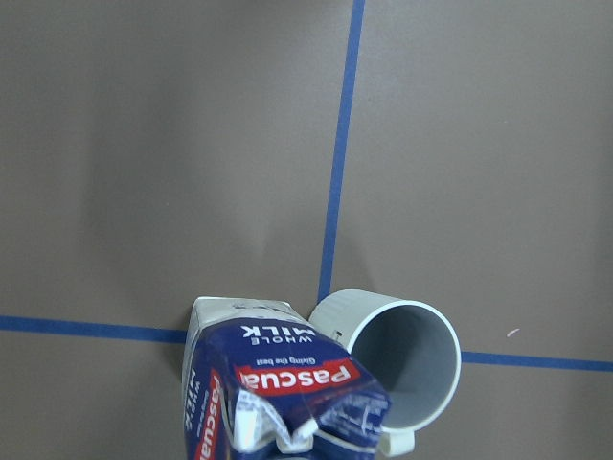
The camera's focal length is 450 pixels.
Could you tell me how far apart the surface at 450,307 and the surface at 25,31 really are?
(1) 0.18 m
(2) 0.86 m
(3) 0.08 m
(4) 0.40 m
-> (4) 0.40 m
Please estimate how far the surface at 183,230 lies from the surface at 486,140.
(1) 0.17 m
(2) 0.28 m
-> (2) 0.28 m
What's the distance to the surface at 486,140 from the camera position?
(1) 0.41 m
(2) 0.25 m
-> (1) 0.41 m
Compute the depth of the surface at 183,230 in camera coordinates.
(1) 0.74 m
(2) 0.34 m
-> (2) 0.34 m
